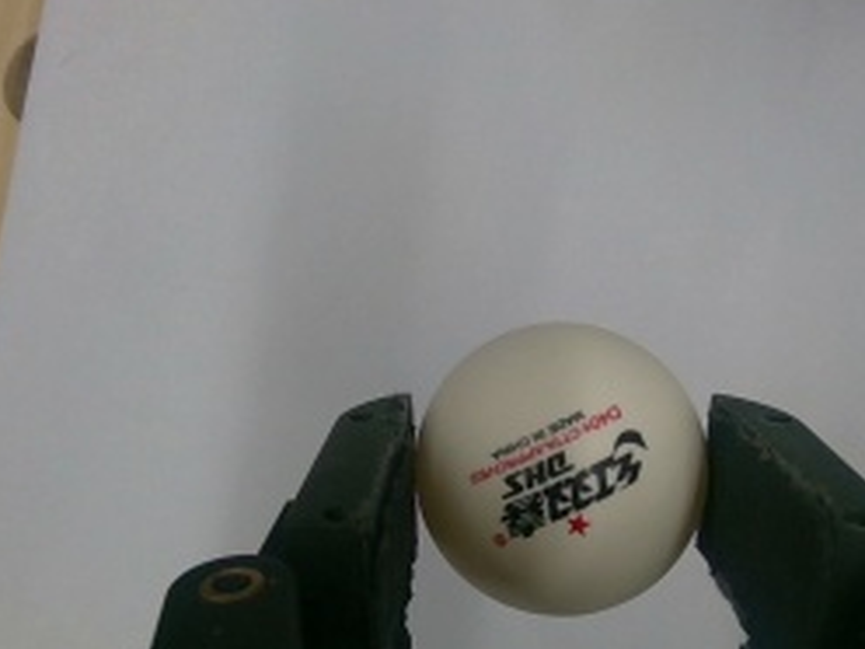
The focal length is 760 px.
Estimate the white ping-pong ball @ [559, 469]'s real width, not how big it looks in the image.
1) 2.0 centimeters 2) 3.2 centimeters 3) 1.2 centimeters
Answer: 2)
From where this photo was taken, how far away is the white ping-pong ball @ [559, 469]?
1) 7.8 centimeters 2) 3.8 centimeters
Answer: 1)
